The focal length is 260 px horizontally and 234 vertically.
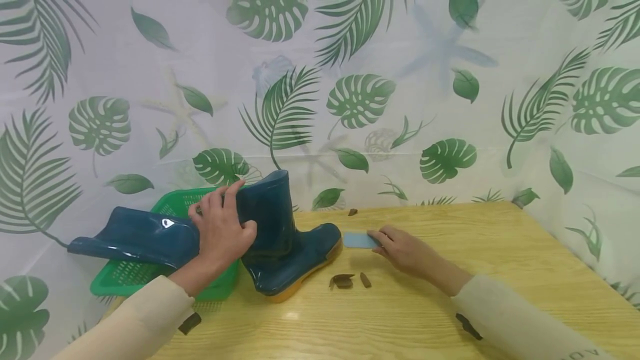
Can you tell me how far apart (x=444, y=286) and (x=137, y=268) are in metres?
0.613

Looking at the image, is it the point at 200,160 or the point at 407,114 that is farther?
the point at 200,160

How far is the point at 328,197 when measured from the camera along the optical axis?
749 mm

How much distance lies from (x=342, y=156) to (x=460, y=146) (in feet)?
0.951

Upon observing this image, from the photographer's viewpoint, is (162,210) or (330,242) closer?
(330,242)

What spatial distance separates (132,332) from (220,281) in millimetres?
258

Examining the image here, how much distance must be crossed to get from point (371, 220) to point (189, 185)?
20.54 inches

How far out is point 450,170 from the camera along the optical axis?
2.231ft

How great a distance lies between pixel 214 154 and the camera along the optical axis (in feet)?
2.228

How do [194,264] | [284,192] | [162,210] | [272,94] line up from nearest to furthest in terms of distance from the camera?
1. [194,264]
2. [284,192]
3. [272,94]
4. [162,210]

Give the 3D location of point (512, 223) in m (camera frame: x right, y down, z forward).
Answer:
(0.517, 0.126, 0.666)

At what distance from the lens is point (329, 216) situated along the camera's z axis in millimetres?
742

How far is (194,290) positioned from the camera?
14.01 inches

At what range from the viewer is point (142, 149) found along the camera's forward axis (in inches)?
25.35

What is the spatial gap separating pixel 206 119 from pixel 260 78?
17.2 cm

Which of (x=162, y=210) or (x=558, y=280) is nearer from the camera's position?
(x=558, y=280)

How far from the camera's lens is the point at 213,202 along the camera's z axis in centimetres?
43.0

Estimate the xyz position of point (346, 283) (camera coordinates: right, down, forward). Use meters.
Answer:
(0.073, 0.242, 0.544)

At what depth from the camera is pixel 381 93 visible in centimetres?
56.1

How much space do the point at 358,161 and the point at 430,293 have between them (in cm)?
35.7

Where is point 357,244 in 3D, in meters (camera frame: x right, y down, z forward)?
(0.112, 0.176, 0.635)

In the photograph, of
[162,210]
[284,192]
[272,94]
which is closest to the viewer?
[284,192]

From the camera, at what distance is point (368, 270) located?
0.567 m
